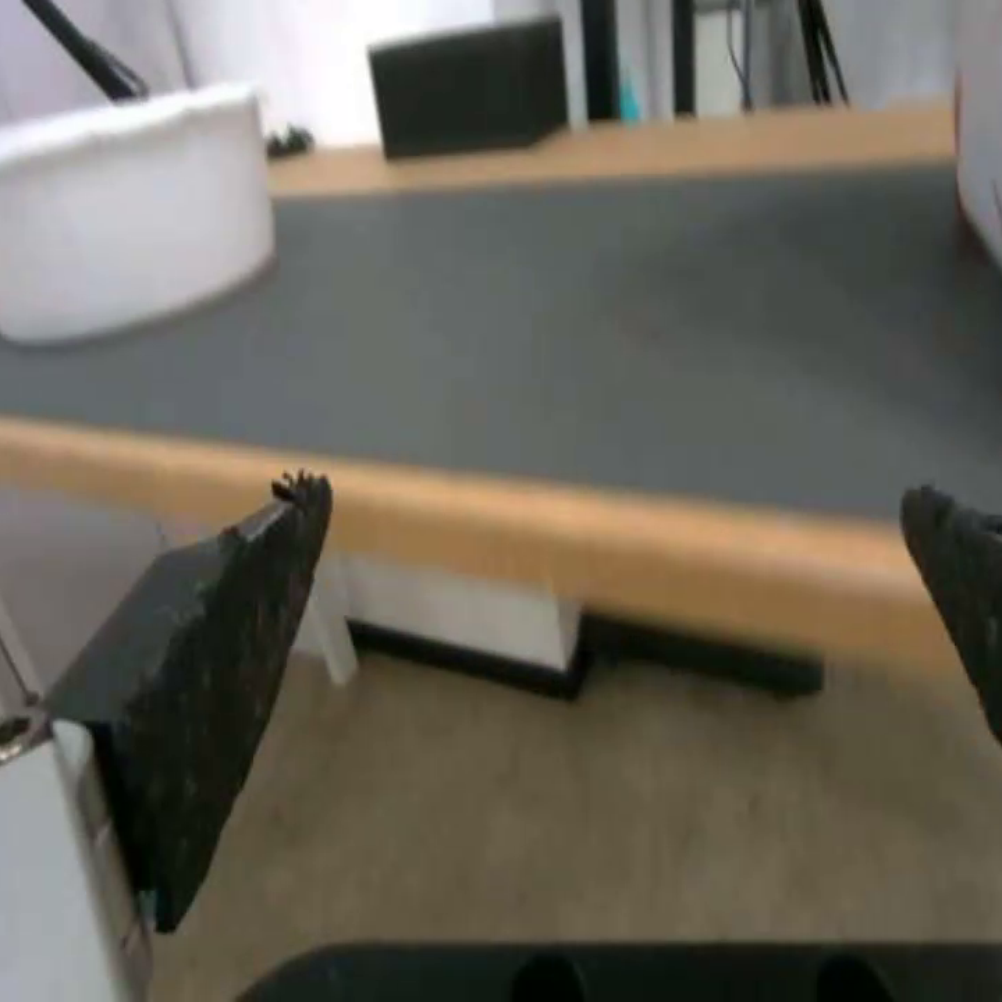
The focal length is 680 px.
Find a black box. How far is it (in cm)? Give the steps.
Pixel: (486, 88)
Edge pixels: (377, 105), (565, 77)
Size in the image = sqrt((565 - 377)^2 + (105 - 77)^2) = 190 px
True size: about 22.2 cm
Distance = focal length * true size / size in the image = 680 * 22.2 / 190 = 79.5 cm
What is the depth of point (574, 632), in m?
1.27
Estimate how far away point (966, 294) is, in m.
0.31
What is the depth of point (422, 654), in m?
1.38
